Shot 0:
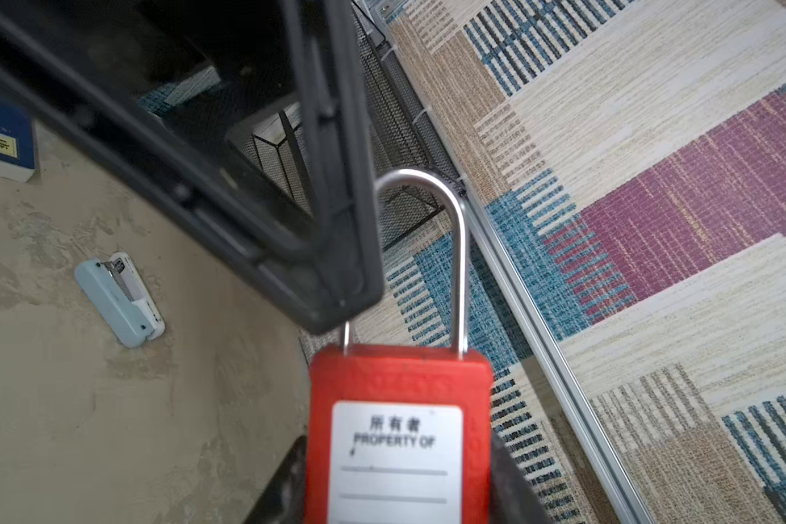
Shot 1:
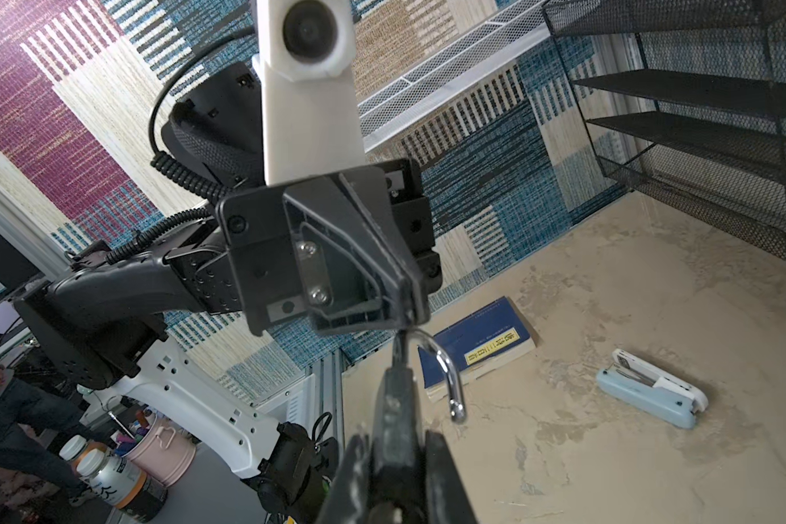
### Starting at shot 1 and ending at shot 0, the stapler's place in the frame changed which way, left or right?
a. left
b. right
a

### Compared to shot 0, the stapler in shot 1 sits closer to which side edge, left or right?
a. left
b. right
b

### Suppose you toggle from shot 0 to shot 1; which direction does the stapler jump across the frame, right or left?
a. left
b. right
b

